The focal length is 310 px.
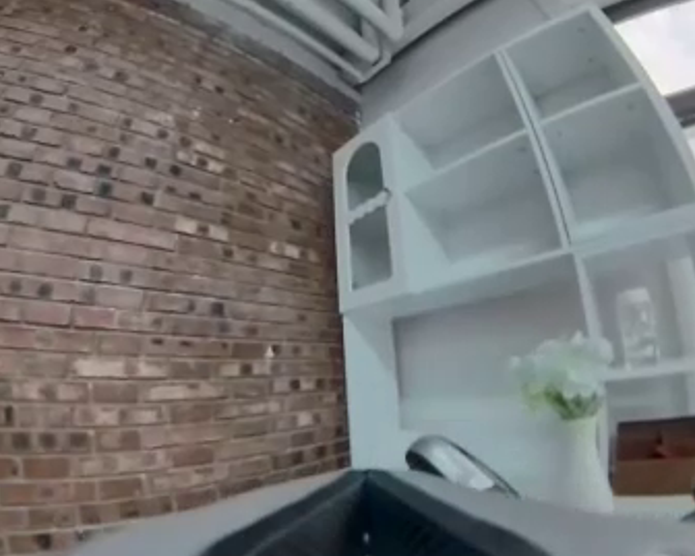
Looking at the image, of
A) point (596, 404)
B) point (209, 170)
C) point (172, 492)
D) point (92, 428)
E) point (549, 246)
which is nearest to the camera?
point (596, 404)

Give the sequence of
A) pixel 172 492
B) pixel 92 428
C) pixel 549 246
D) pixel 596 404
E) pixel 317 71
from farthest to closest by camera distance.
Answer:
pixel 317 71
pixel 549 246
pixel 172 492
pixel 92 428
pixel 596 404

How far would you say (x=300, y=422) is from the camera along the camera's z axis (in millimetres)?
920

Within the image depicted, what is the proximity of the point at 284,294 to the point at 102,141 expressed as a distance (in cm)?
71.2

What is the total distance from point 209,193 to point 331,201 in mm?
518

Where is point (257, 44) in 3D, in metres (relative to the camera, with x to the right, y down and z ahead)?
(-0.398, -1.054, 1.228)

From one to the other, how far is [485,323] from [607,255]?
46.4 cm

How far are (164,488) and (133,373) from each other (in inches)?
11.80

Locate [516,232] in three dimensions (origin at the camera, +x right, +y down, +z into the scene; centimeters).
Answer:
(50.6, -14.7, 87.8)

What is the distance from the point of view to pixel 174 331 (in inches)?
29.37

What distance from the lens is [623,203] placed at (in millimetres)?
661

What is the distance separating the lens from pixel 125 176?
2.464ft

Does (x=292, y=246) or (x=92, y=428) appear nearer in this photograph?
(x=92, y=428)

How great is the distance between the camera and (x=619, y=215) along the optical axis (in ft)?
2.19

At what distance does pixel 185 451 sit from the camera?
666mm

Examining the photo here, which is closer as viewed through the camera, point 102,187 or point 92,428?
point 92,428

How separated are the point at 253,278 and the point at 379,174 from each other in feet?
1.73

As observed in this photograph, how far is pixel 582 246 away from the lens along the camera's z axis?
1.748 ft

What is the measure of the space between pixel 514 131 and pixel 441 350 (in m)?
0.78

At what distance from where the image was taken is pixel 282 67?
130.1 cm

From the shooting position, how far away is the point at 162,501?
0.58 meters

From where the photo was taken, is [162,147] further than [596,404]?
Yes

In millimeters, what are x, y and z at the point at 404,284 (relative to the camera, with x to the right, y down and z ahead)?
(153, 15, 833)
